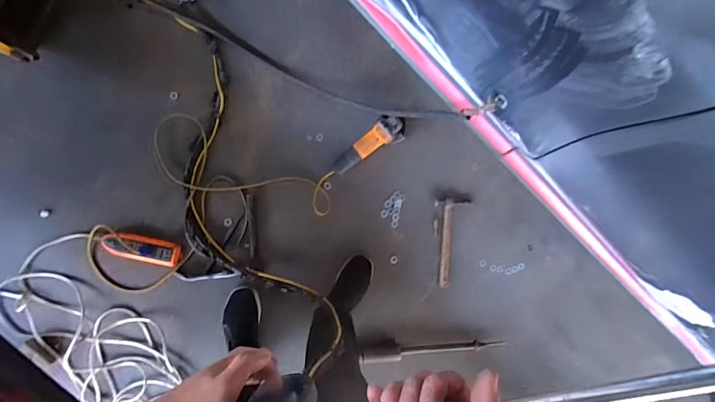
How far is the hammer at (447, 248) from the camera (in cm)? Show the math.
Opposite edges: (464, 198), (439, 287)
Actual size parallel to the image plane ~ 32.1 cm
Apparent size = sqrt((464 - 439)**2 + (287 - 198)**2) = 92 px
Focal length ~ 380 px
Distance = focal length * actual size / apparent size = 380 * 32.1 / 92 = 132.6 cm
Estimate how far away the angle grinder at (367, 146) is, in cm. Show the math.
Opposite edges: (333, 164), (405, 123)
Actual size parallel to the image plane ~ 27.3 cm
Apparent size = sqrt((405 - 333)**2 + (164 - 123)**2) = 83 px
Distance = focal length * actual size / apparent size = 380 * 27.3 / 83 = 125.0 cm
